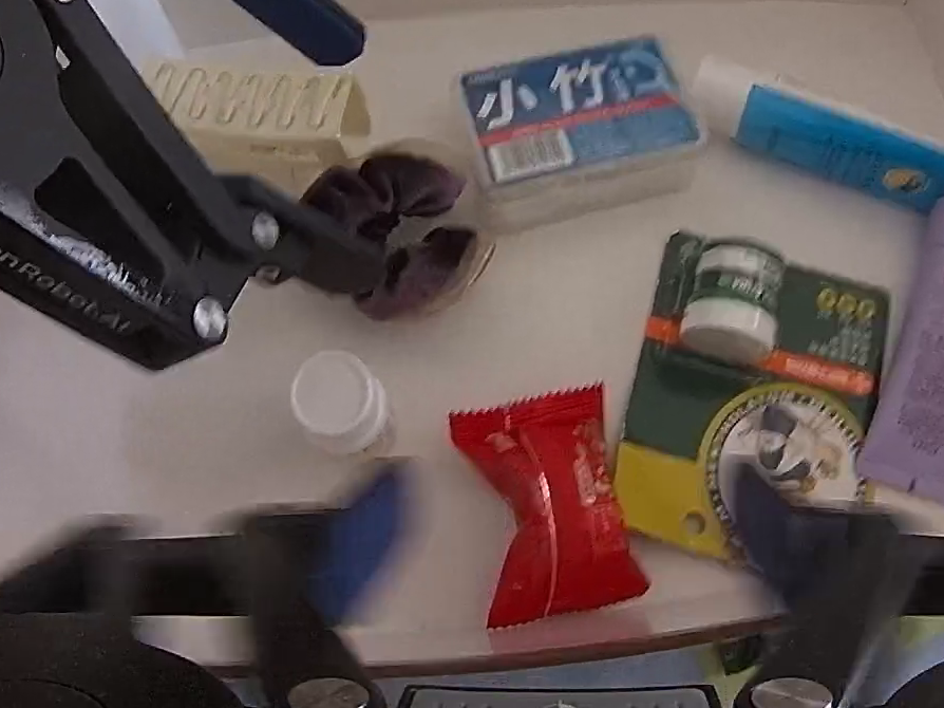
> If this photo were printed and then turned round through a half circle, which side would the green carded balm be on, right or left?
Left.
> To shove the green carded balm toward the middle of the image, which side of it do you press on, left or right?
Right.
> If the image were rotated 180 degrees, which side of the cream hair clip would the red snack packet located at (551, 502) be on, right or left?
Left.
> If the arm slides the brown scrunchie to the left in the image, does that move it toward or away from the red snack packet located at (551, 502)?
Away from.
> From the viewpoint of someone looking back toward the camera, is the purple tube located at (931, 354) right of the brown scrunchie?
No.
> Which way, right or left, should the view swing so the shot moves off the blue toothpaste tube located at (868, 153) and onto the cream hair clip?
Left.
